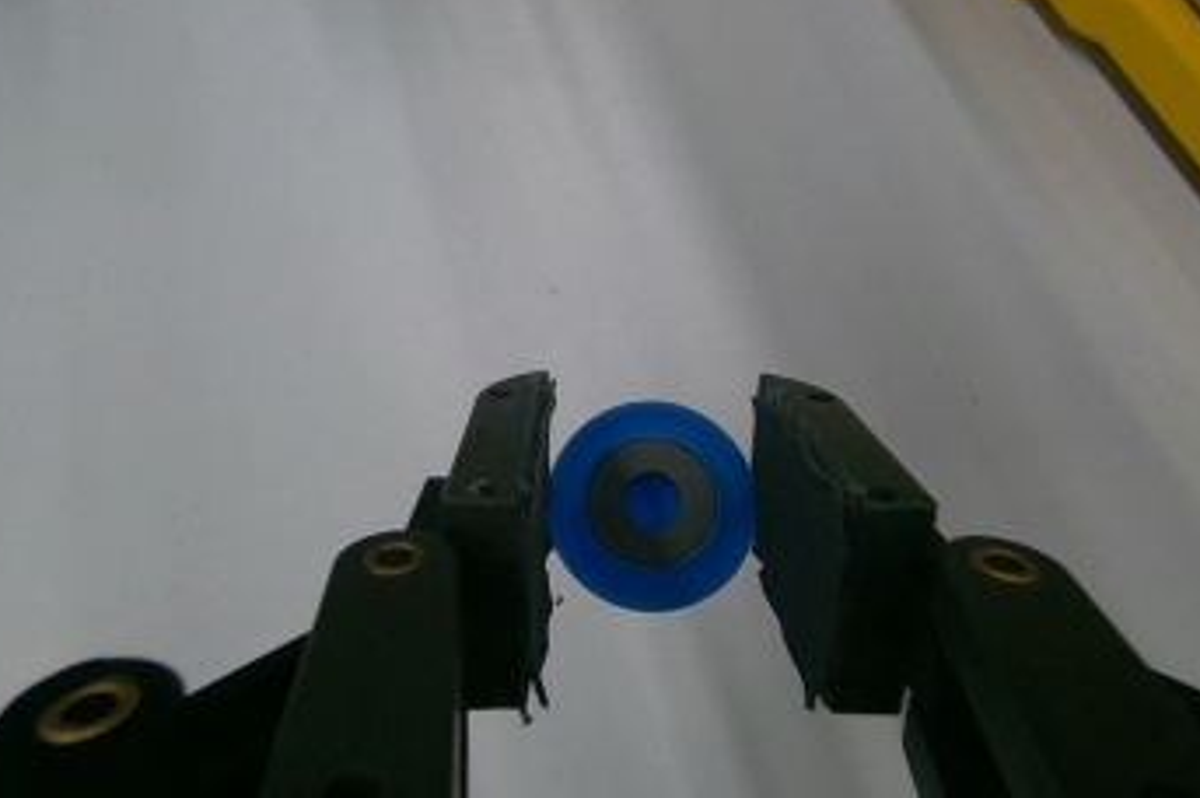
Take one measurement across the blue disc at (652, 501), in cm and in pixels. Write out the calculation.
Physical span ≈ 2.4 cm
Endpoints: (652, 404), (652, 610)
Apparent span = 610 − 404 = 206 px
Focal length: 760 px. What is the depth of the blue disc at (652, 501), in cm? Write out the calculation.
Depth = focal length × physical span ÷ apparent span = 760 × 2.4 ÷ 206 = 8.9 cm
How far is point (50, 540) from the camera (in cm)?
17.8
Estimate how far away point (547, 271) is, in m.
0.198
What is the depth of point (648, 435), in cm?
8.9
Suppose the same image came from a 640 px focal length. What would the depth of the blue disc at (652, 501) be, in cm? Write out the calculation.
Depth = focal length × physical span ÷ apparent span = 640 × 2.4 ÷ 206 = 7.5 cm
